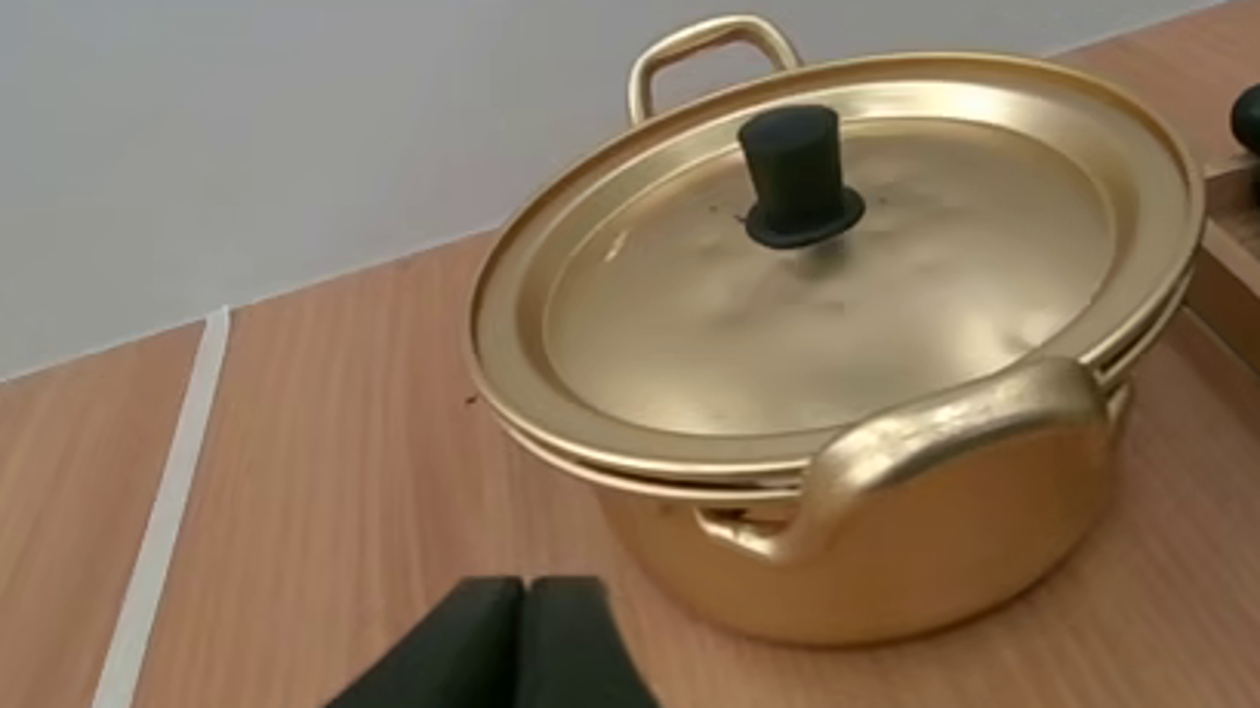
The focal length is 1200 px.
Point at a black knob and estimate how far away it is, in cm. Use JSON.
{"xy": [802, 207], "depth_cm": 26.9}
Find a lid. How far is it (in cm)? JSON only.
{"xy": [747, 278], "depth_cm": 26.8}
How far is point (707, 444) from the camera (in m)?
0.234
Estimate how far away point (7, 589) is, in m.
0.379
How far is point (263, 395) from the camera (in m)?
0.435
